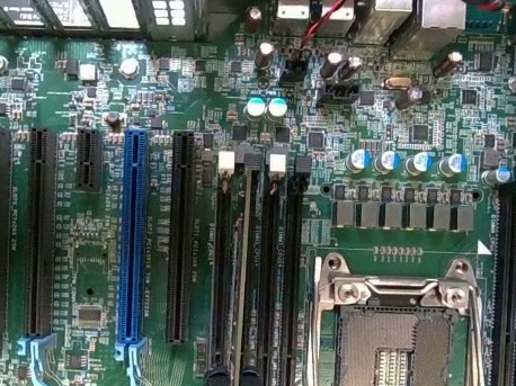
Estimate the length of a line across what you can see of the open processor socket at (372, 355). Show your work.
Real size ≈ 7.5 cm
Edges: (307, 353), (482, 359)
Size in the image = sqrt((482 - 307)^2 + (359 - 353)^2) = 175 px
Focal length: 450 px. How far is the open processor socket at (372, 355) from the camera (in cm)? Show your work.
Distance from the camera = focal length * real size / size in the image = 450 * 7.5 / 175 = 19.3 cm
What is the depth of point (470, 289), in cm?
19.1
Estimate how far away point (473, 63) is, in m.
0.193
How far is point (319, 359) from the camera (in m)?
0.194
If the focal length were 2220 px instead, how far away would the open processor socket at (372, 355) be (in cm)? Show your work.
Distance from the camera = focal length * real size / size in the image = 2220 * 7.5 / 175 = 95.1 cm
